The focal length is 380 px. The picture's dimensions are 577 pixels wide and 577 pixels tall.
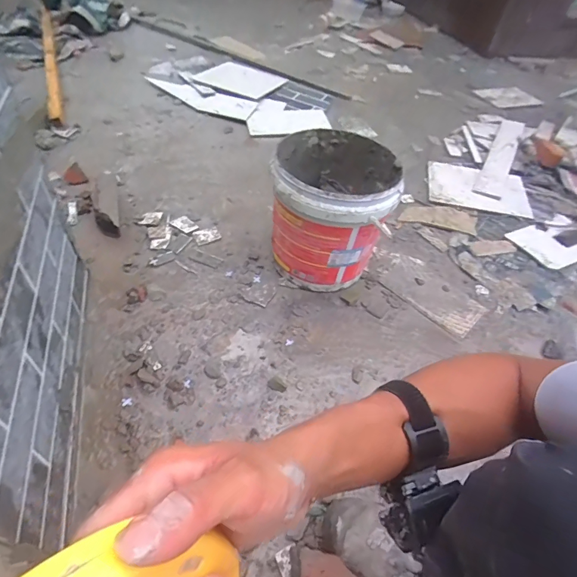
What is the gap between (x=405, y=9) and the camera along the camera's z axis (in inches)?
60.20

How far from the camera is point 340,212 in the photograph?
67.1 cm

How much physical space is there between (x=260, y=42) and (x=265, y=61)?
5.66 inches

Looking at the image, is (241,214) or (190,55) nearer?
(241,214)

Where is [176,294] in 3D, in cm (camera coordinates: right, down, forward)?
(-24.4, 1.2, 82.6)

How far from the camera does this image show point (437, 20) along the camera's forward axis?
1416 mm

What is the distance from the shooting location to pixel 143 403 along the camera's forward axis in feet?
2.160

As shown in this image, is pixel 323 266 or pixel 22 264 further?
pixel 323 266

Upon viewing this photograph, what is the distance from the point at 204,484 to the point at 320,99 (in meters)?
1.389

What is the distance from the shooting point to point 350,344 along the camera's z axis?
0.783 meters

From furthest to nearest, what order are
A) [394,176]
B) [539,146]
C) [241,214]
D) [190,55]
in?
[190,55], [539,146], [241,214], [394,176]

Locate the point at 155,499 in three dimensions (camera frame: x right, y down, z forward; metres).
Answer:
(-0.062, 0.098, 0.178)

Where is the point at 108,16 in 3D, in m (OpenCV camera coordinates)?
(-0.751, -1.133, 1.583)

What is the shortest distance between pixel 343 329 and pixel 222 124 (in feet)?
2.658

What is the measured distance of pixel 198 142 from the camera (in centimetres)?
116.3

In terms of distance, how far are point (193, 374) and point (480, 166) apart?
104.5cm

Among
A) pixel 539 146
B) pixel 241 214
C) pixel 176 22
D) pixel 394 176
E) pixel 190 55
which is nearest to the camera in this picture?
pixel 394 176

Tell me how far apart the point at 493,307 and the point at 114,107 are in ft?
4.265

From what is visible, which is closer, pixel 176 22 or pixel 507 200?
pixel 507 200

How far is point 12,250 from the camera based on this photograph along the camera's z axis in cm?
48.1

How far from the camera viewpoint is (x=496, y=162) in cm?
117.6

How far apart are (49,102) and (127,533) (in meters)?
1.422

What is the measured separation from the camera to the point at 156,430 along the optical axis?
63.4 centimetres
